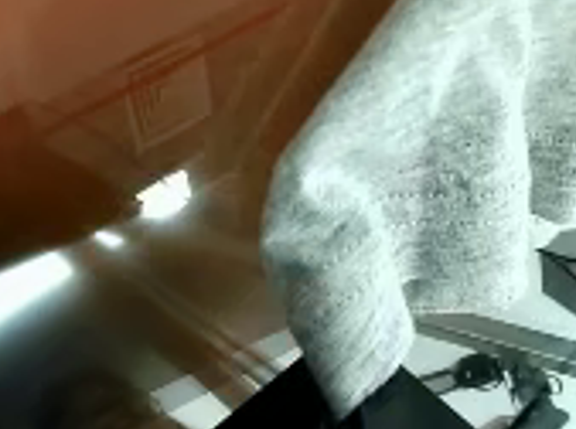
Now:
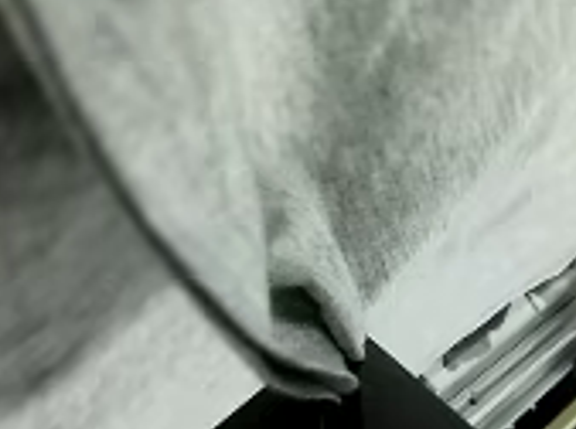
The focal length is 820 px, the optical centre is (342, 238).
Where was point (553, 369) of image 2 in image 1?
out of view
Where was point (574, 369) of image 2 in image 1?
out of view
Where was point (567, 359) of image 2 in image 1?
out of view
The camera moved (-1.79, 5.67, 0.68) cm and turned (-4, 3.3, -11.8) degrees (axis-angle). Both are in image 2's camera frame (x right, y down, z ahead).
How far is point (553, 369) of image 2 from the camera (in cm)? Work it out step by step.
Match in image 1: out of view, so can't triangulate
Depth by eye ≈ 75.7 cm
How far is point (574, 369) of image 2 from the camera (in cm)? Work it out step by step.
Match in image 1: out of view, so can't triangulate
Depth by eye ≈ 80.0 cm
